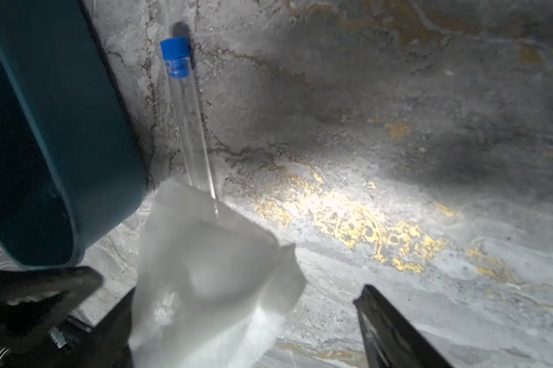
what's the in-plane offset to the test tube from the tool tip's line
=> Left 0.046 metres, up 0.065 metres.
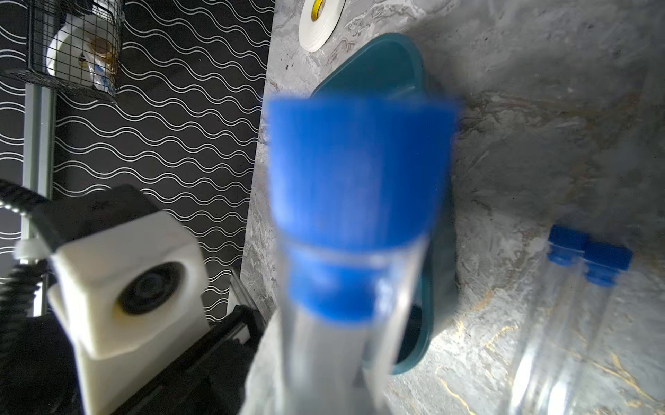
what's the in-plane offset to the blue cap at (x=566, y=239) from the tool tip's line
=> Right 0.140 metres, up 0.010 metres.
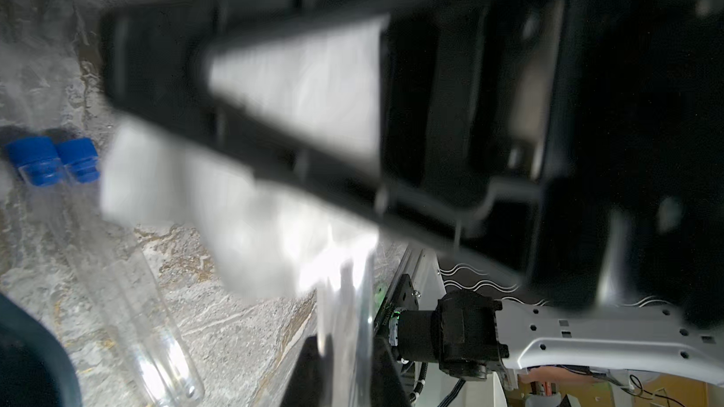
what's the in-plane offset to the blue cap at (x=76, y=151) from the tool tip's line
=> Left 0.139 metres, up 0.035 metres.
